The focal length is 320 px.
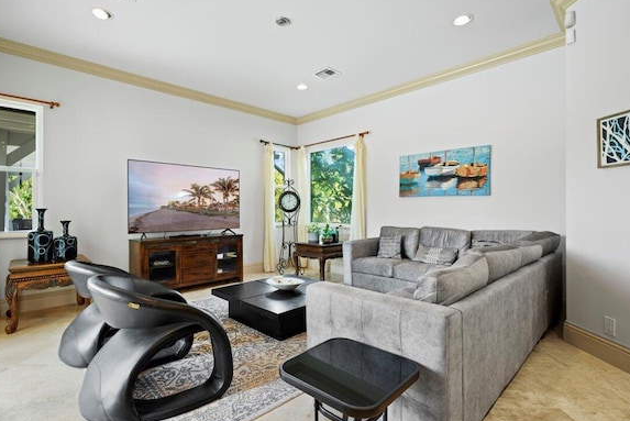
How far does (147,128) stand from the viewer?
4376mm

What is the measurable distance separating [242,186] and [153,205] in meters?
1.52

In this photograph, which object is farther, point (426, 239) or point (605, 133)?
point (426, 239)

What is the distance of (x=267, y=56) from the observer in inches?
148

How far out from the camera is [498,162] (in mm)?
3924

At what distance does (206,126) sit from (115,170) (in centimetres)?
151

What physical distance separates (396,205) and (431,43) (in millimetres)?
2203

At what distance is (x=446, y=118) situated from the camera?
14.3 ft

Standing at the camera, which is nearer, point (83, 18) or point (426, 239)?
point (83, 18)

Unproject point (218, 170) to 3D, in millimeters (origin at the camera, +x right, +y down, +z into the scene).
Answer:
(-1565, -635, 5113)

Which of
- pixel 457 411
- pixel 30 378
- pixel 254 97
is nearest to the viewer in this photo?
pixel 457 411

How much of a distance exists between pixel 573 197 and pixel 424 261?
167cm

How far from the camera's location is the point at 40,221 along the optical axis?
3.24 meters

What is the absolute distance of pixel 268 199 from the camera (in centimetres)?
574

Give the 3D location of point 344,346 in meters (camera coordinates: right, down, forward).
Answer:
(0.14, 0.66, 1.56)

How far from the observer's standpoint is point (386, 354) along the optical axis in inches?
58.1

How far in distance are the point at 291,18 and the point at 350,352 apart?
2906mm

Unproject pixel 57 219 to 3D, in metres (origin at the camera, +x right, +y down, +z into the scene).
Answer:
(-3.00, 0.10, 3.63)

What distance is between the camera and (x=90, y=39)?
3.28 metres

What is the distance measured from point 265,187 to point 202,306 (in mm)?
2614

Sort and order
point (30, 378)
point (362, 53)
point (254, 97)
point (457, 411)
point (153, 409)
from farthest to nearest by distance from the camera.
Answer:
point (254, 97), point (362, 53), point (30, 378), point (153, 409), point (457, 411)

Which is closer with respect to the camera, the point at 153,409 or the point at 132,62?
the point at 153,409

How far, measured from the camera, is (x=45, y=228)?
11.7 feet
